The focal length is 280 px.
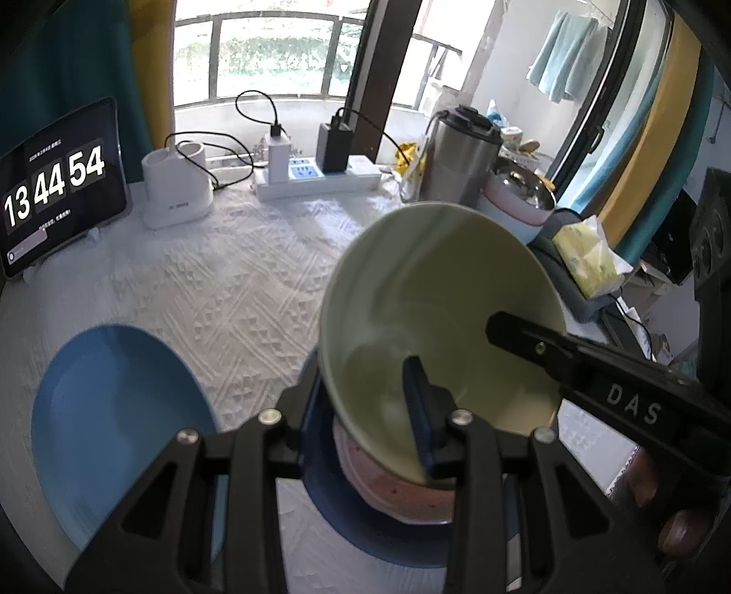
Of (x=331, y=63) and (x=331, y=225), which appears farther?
(x=331, y=63)

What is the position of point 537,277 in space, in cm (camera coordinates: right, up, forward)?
(8.9, 0.9, 12.4)

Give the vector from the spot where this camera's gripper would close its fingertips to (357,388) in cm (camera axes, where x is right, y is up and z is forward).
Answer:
(-0.2, -1.0, -0.2)

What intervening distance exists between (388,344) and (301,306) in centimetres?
12.8

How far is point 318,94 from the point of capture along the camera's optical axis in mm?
1534

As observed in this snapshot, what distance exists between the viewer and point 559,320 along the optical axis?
11.4 cm

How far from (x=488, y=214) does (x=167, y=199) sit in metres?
0.423

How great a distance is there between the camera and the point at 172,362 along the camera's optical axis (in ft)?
0.496

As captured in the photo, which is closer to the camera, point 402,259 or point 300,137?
point 402,259

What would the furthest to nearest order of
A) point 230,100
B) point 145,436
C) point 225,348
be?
point 230,100 → point 225,348 → point 145,436

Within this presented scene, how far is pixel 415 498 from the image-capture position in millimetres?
140

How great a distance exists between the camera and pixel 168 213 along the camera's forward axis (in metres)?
0.278

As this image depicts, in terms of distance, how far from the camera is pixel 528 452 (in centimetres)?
6.3

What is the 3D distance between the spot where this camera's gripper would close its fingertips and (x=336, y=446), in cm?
4.8

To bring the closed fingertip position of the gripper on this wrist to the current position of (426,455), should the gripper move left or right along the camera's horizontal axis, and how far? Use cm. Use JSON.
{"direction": "right", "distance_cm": 1.9}

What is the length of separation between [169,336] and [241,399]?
8.9cm

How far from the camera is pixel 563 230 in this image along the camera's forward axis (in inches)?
13.78

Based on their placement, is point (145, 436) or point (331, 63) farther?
point (331, 63)

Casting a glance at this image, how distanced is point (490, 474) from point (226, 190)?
0.409 metres

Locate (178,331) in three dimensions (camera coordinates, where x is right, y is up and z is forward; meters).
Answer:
(-0.163, -0.032, 0.207)

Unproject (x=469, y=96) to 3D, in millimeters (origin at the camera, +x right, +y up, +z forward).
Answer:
(829, 1552, 1666)

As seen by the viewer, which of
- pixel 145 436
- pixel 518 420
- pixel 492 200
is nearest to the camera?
pixel 518 420

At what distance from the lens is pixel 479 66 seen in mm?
1453

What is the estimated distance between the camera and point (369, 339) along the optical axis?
144 millimetres

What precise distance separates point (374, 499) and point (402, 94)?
2314mm

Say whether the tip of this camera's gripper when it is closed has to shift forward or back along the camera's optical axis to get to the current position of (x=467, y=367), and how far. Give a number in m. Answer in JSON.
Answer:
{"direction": "forward", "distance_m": 0.021}

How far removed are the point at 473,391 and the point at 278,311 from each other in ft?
0.580
